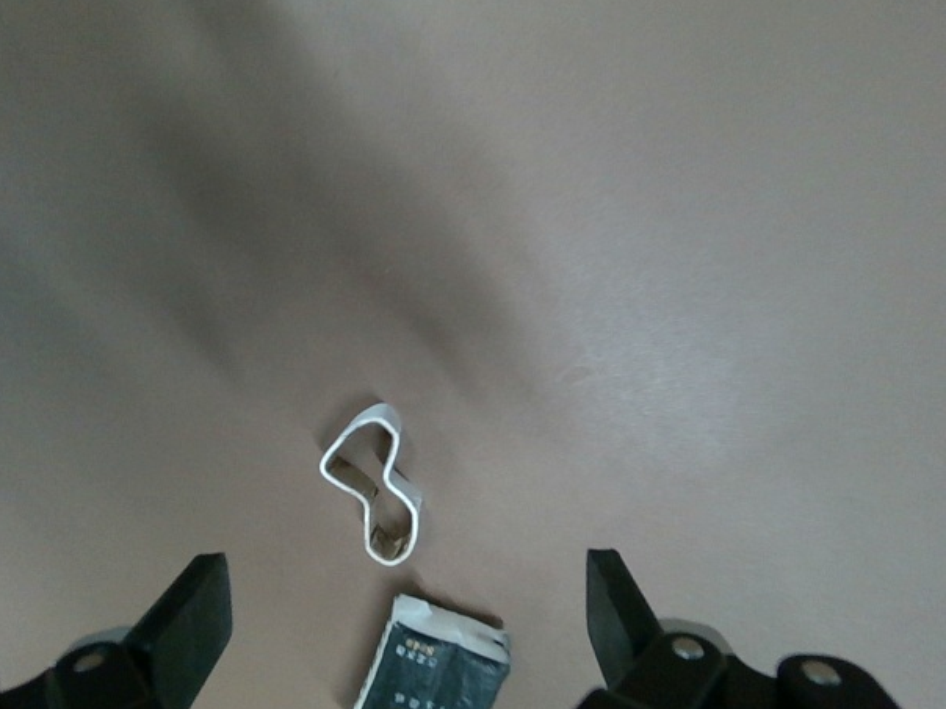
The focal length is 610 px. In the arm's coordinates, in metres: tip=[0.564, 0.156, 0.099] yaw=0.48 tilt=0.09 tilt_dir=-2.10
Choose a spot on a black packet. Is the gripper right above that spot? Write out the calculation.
Black packet: at (439, 672)
Going straight down, the gripper lands at: (438, 444)
Gap right in the picture ≈ 0.001 m
Gap up in the picture ≈ -0.089 m
Picture right, in the arm's axes = (cos(yaw), sin(yaw)) = (cos(0.48), sin(0.48)) = (0.887, 0.462)
Picture up, in the arm's axes = (-sin(yaw), cos(yaw)) = (-0.462, 0.887)
Move = gap right * picture right + gap up * picture up = 0.001 * (0.887, 0.462) + (-0.089) * (-0.462, 0.887) = (0.042, -0.078) m
Target = tip + move = (0.564, 0.156) + (0.042, -0.078) = (0.606, 0.078) m
Distance to move = sqrt(0.042^2 + (-0.078)^2) = 0.089 m
Lined up (within 0.02 m)? 0.089 >= 0.02, so no
